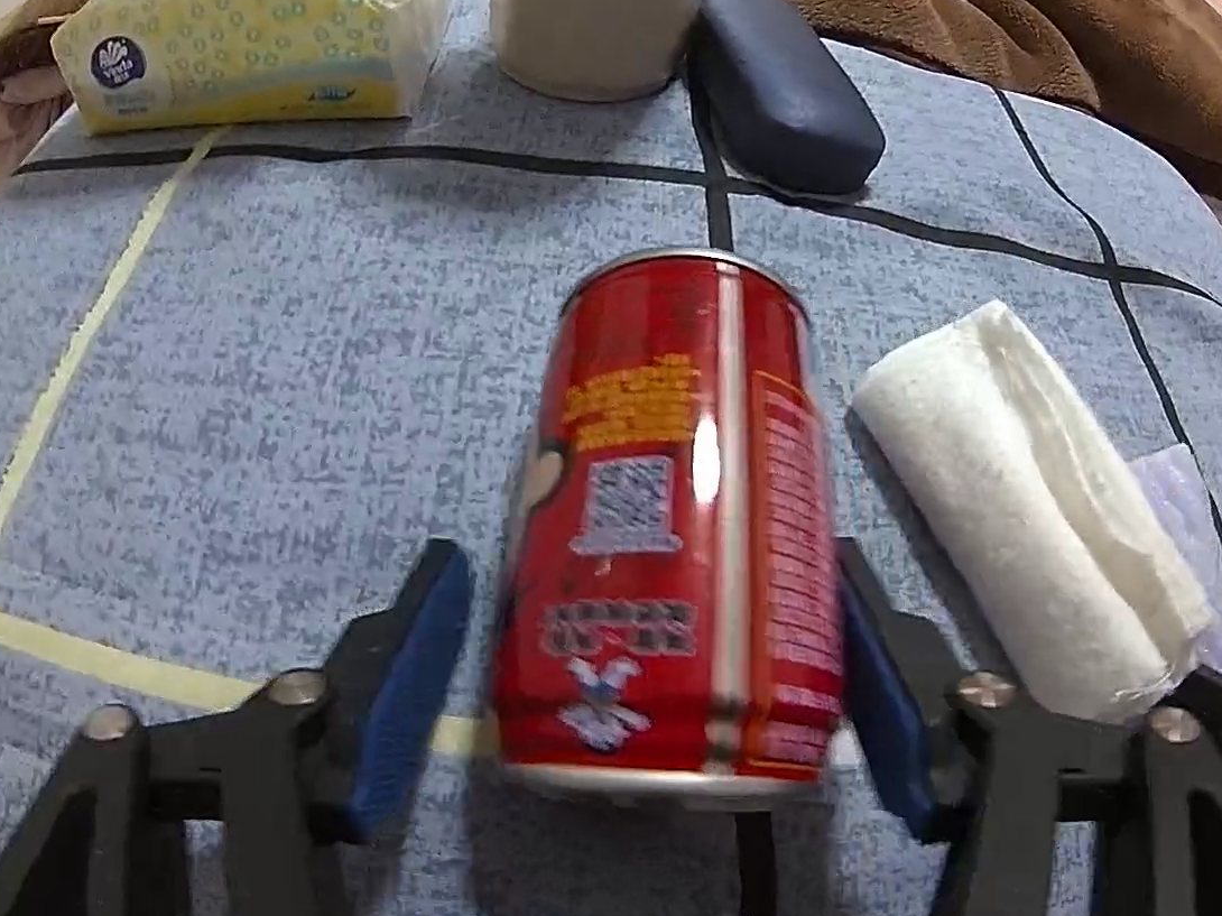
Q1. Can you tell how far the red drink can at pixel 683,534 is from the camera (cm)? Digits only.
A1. 8.9

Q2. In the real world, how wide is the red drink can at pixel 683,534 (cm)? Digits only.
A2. 4.7

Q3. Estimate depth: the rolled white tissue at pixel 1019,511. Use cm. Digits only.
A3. 12.8

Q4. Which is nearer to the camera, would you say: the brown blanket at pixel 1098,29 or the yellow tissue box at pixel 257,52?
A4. yellow tissue box

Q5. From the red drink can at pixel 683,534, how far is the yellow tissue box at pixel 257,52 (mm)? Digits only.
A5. 191

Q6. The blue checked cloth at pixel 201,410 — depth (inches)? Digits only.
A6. 5.2

